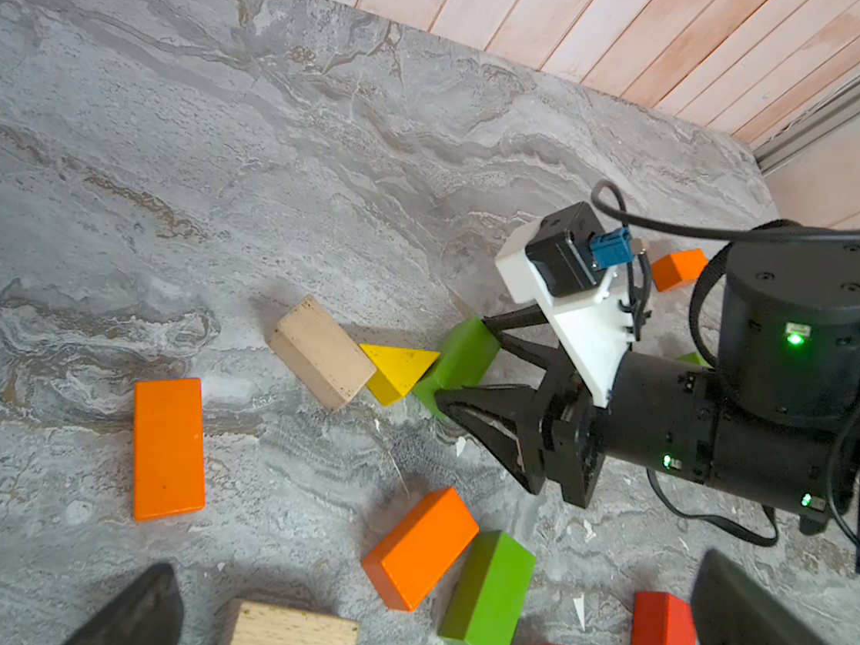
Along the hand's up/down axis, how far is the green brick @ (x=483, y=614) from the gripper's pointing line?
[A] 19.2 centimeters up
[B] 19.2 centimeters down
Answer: B
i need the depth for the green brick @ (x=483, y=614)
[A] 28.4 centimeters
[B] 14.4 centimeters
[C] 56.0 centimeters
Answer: A
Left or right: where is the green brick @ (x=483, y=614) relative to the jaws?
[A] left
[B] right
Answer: B
